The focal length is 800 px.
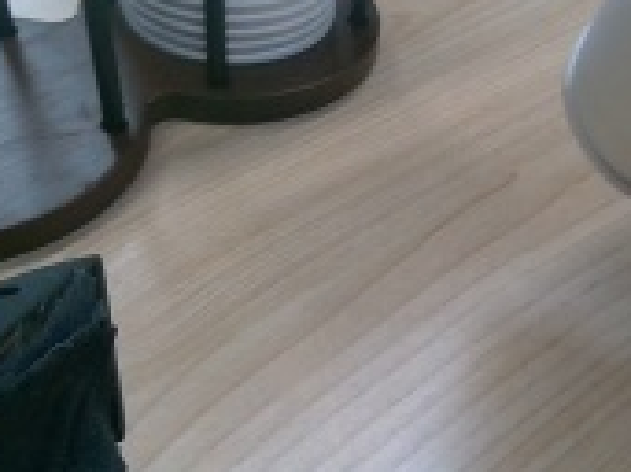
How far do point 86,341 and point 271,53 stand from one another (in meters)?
0.21

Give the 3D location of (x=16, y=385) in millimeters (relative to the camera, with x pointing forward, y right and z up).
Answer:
(72, -25, -13)

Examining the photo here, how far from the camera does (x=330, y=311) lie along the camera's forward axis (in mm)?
219

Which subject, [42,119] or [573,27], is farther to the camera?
[573,27]

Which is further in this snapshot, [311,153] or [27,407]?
[311,153]

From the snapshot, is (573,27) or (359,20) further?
(573,27)

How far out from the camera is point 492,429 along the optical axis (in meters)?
0.19

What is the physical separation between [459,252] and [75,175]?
0.11 meters

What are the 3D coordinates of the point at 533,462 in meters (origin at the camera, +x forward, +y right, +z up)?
(0.186, 0.053, -0.055)

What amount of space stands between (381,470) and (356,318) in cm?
4.6

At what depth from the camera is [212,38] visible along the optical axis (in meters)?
0.26

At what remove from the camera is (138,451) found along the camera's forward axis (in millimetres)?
189

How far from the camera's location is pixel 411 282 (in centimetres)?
22.7

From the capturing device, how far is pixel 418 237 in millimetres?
239

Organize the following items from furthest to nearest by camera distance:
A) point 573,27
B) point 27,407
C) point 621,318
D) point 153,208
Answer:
point 573,27
point 153,208
point 621,318
point 27,407

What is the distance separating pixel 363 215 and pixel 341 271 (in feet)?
0.08

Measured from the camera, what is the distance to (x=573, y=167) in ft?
0.87

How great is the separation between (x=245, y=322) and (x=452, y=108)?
0.12m

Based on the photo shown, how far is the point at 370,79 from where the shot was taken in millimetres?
297

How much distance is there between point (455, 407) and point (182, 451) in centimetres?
6.6

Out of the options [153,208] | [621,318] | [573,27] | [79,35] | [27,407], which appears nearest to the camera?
[27,407]

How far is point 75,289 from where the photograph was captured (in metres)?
0.08

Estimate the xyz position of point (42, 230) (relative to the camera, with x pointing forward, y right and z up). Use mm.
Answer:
(230, -73, 1)
